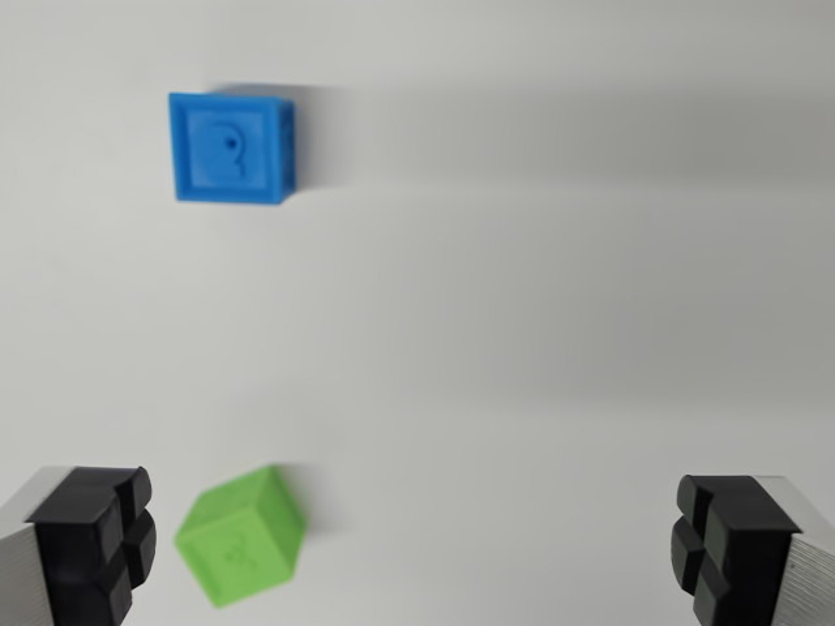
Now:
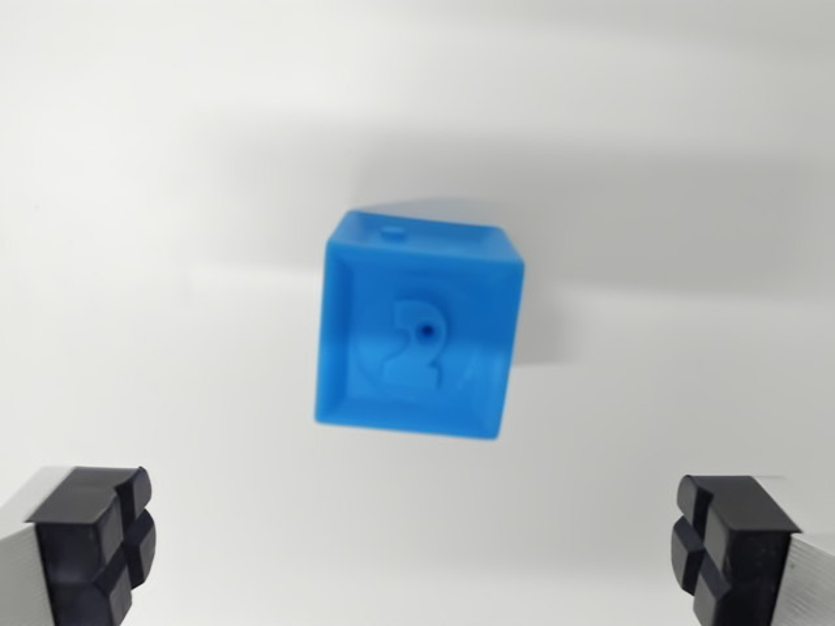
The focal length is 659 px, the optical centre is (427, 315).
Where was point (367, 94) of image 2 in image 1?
[201, 24]
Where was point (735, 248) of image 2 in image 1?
[430, 102]
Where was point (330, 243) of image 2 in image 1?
[171, 94]
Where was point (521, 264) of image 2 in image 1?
[274, 99]
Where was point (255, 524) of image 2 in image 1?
[168, 307]
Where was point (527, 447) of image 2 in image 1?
[330, 241]
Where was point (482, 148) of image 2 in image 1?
[272, 51]
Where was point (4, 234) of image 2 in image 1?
out of view
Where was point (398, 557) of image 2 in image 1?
[261, 323]
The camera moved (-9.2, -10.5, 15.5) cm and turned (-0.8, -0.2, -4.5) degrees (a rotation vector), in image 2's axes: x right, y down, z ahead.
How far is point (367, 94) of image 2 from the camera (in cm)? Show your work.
Same point in image 1: (201, 24)
Lens distortion: small
With the camera's turn undone = (201, 24) rotated by (0.8, 0.2, 4.5) degrees = (226, -4)
Disparity in x = 226 - 367 = -141 px
Pixels from centre = 226 - 427 = -201 px
Depth = (focal length × move right - pixels from centre × move ahead) / disparity = (659 × (-9.2) - (-201) × 15.5) / (-141) = (-6062.8 - (-3115.5)) / (-141) = -2947.3 / (-141) = 20.9 cm
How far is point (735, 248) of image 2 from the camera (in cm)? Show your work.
Same point in image 1: (430, 102)
Lens distortion: small
With the camera's turn undone = (430, 102) rotated by (0.8, 0.2, 4.5) degrees = (449, 93)
Disparity in x = 449 - 735 = -286 px
Pixels from centre = 449 - 427 = 22 px
Depth = (focal length × move right - pixels from centre × move ahead) / disparity = (659 × (-9.2) - 22 × 15.5) / (-286) = (-6062.8 - 341) / (-286) = -6403.8 / (-286) = 22.4 cm
